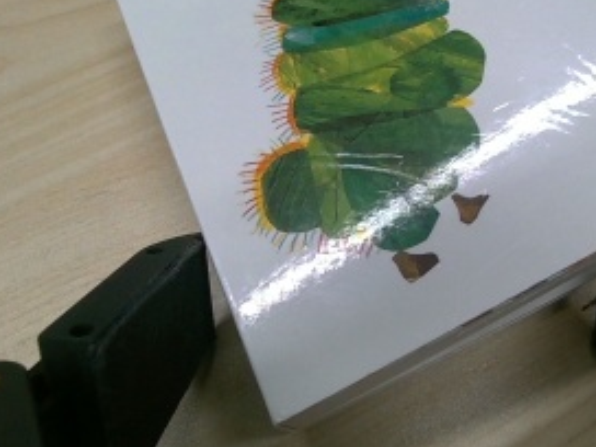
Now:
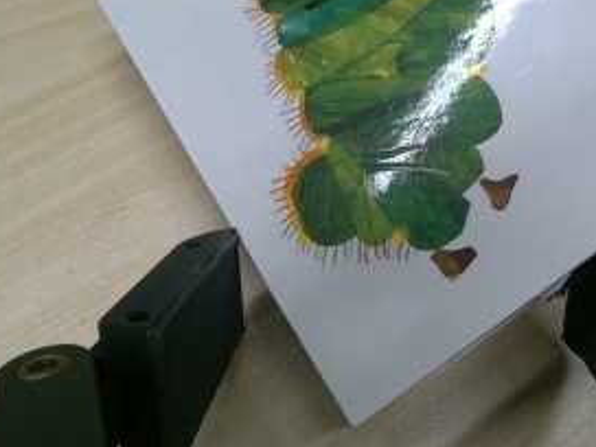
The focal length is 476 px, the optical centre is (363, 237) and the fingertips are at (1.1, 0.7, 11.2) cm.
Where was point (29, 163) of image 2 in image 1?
[25, 144]
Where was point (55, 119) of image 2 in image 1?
[56, 103]
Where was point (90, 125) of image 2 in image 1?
[87, 111]
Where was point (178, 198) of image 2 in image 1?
[157, 186]
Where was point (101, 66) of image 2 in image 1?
[107, 54]
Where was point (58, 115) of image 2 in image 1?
[58, 99]
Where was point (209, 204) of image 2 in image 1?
[184, 195]
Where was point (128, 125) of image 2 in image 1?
[122, 112]
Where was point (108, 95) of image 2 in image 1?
[108, 82]
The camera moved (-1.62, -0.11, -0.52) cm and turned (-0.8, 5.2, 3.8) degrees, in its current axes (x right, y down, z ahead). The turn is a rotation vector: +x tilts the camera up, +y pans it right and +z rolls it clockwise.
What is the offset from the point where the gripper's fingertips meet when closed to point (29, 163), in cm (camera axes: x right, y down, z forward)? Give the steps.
Match in image 1: (25, 144)
Lens distortion: small
Without the rotation = (25, 144) rotated by (0.8, -5.2, -3.8) degrees = (-52, 156)
Parallax in x = -52 - 29 = -81 px
Pixels from centre = -52 - 363 = -415 px
Depth = (focal length × move right - pixels from centre × move ahead) / parallax = (476 × (-1.62) - (-415) × (-0.52)) / (-81) = (-771.12 - 215.8) / (-81) = -986.92 / (-81) = 12.2 cm
Right of the camera = (x - centre x) × depth / focal length = (29 - 363) × 12.2 / 476 = -8.6 cm
Down from the camera = (y - centre y) × depth / focal length = (163 - 237) × 12.2 / 476 = -1.9 cm
From the fingertips = (right, down, depth) - fingertips = (-8.6, -1.9, 12.2) - (1.1, 0.7, 11.2) = (-9.7, -2.6, 1.0) cm
If I closed now, would that point be between the fingertips? no
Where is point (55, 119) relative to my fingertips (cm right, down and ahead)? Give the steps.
Match in image 1: (56, 103)
Lens distortion: small
Without the rotation = (56, 103) rotated by (0.8, -5.2, -3.8) degrees = (-20, 110)
Parallax in x = -20 - 55 = -75 px
Pixels from centre = -20 - 363 = -383 px
Depth = (focal length × move right - pixels from centre × move ahead) / parallax = (476 × (-1.62) - (-383) × (-0.52)) / (-75) = (-771.12 - 199.16) / (-75) = -970.28 / (-75) = 12.9 cm
Right of the camera = (x - centre x) × depth / focal length = (55 - 363) × 12.9 / 476 = -8.3 cm
Down from the camera = (y - centre y) × depth / focal length = (119 - 237) × 12.9 / 476 = -3.2 cm
From the fingertips = (right, down, depth) - fingertips = (-8.3, -3.2, 12.9) - (1.1, 0.7, 11.2) = (-9.4, -3.9, 1.7) cm
If I closed now, would that point be between the fingertips? no
